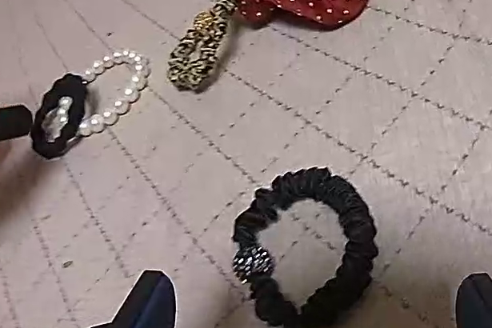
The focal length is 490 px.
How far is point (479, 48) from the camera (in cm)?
19.2
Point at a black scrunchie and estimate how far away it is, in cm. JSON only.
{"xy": [355, 221], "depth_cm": 16.3}
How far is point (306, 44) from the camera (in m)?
0.238
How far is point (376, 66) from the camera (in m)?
0.210
